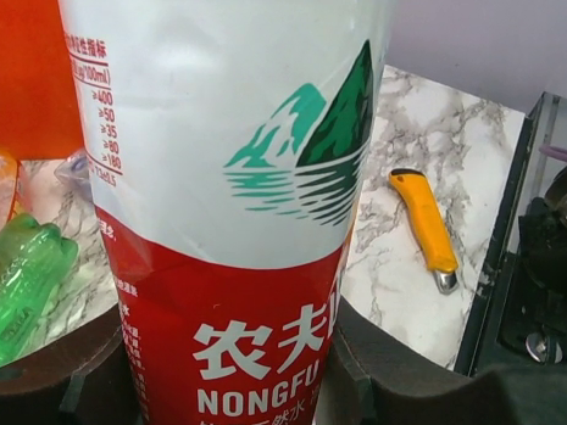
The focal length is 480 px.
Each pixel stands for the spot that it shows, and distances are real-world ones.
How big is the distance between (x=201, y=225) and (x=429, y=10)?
2.215 feet

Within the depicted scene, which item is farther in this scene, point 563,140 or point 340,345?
point 563,140

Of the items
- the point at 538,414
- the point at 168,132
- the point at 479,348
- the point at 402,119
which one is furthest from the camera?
the point at 402,119

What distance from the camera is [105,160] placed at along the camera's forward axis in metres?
0.08

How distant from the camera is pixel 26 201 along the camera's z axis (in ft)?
1.47

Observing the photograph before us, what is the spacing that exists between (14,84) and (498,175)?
52.0cm

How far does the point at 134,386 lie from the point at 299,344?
1.45 inches

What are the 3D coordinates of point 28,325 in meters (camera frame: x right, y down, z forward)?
(-0.196, 0.087, 0.353)

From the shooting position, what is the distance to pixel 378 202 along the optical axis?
1.693 feet

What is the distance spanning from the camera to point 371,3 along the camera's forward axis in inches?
2.62

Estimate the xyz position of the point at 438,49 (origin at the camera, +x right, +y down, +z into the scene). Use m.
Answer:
(0.217, -0.229, 0.685)

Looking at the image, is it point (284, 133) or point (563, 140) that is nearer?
point (284, 133)

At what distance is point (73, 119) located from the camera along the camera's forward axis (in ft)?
1.54

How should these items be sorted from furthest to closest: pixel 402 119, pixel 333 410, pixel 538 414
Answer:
1. pixel 402 119
2. pixel 333 410
3. pixel 538 414

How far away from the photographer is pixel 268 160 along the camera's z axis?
0.232 ft

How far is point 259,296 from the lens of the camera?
0.270 ft

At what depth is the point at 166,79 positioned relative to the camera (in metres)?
0.07

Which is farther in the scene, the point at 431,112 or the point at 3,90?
the point at 431,112

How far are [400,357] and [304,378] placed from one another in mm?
25

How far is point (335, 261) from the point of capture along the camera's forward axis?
0.296ft

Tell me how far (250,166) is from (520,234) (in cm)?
48.3

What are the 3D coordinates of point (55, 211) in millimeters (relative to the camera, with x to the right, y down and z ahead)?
(-224, -1, 458)

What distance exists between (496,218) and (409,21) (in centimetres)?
31.8
